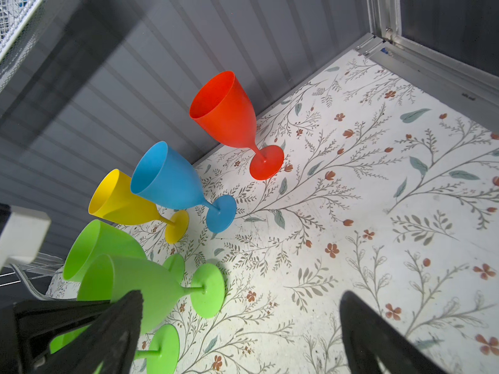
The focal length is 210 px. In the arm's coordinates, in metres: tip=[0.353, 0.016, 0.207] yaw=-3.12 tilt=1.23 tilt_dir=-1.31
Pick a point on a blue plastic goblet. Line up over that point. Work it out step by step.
Blue plastic goblet: pixel (165, 181)
Where the gripper would land: (340, 338)
Gap right in the image: about -0.145 m
Gap up in the image: about 0.161 m
Image right, in the arm's axes = (cos(yaw), sin(yaw)) = (cos(-3.12), sin(-3.12)) = (-1.000, -0.022)
Image up, in the arm's axes = (-sin(yaw), cos(yaw)) = (0.022, -1.000)
Move = gap right * image right + gap up * image up = -0.145 * (-1.000, -0.022) + 0.161 * (0.022, -1.000) = (0.149, -0.158) m
New position = tip + move = (0.353, 0.016) + (0.149, -0.158) = (0.502, -0.142) m
Length of the move = sqrt(0.149^2 + (-0.158)^2) = 0.217 m
Lined up before moving (within 0.02 m)? 0.217 >= 0.02, so no
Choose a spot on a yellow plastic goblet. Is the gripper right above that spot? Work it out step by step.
Yellow plastic goblet: pixel (115, 205)
Where the gripper would land: (340, 338)
Gap right in the image: about -0.272 m
Gap up in the image: about 0.173 m
Image right, in the arm's axes = (cos(yaw), sin(yaw)) = (cos(-3.12), sin(-3.12)) = (-1.000, -0.022)
Image up, in the arm's axes = (-sin(yaw), cos(yaw)) = (0.022, -1.000)
Move = gap right * image right + gap up * image up = -0.272 * (-1.000, -0.022) + 0.173 * (0.022, -1.000) = (0.276, -0.167) m
New position = tip + move = (0.353, 0.016) + (0.276, -0.167) = (0.629, -0.151) m
Length of the move = sqrt(0.276^2 + (-0.167)^2) = 0.323 m
Lined up (within 0.02 m)? 0.323 >= 0.02, so no
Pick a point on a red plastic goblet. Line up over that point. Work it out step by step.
Red plastic goblet: pixel (221, 109)
Where the gripper would land: (340, 338)
Gap right in the image: about -0.045 m
Gap up in the image: about 0.220 m
Image right, in the arm's axes = (cos(yaw), sin(yaw)) = (cos(-3.12), sin(-3.12)) = (-1.000, -0.022)
Image up, in the arm's axes = (-sin(yaw), cos(yaw)) = (0.022, -1.000)
Move = gap right * image right + gap up * image up = -0.045 * (-1.000, -0.022) + 0.220 * (0.022, -1.000) = (0.050, -0.219) m
New position = tip + move = (0.353, 0.016) + (0.050, -0.219) = (0.403, -0.203) m
Length of the move = sqrt(0.050^2 + (-0.219)^2) = 0.225 m
Lined up before moving (within 0.02 m)? 0.225 >= 0.02, so no
